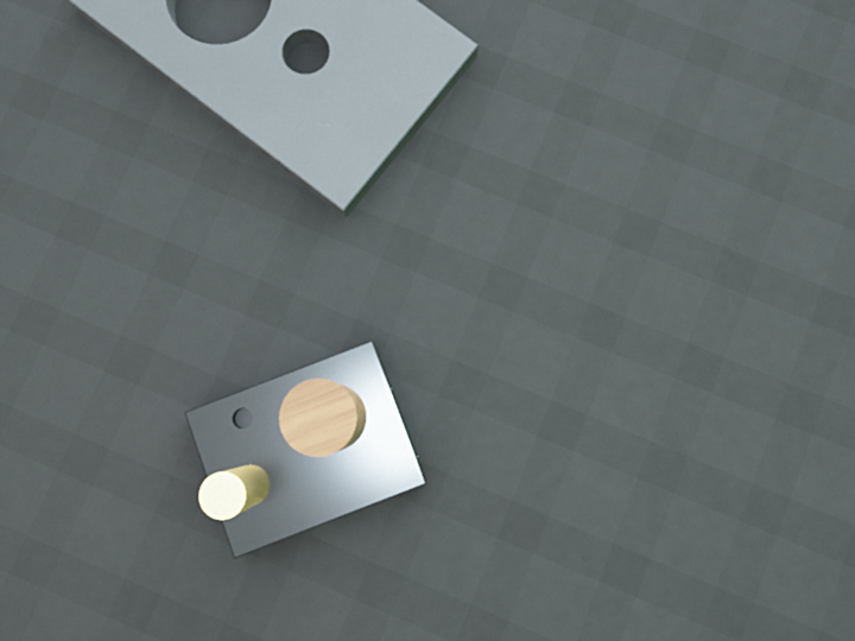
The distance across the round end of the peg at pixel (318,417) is 2.5 centimetres.
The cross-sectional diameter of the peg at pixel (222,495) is 1.5 centimetres.
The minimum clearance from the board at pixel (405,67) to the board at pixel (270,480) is 5.1 centimetres.
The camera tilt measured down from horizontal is 83 degrees.
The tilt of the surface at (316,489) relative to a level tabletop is 0 degrees.
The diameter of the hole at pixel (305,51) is 1.9 centimetres.
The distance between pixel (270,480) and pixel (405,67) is 16.6 centimetres.
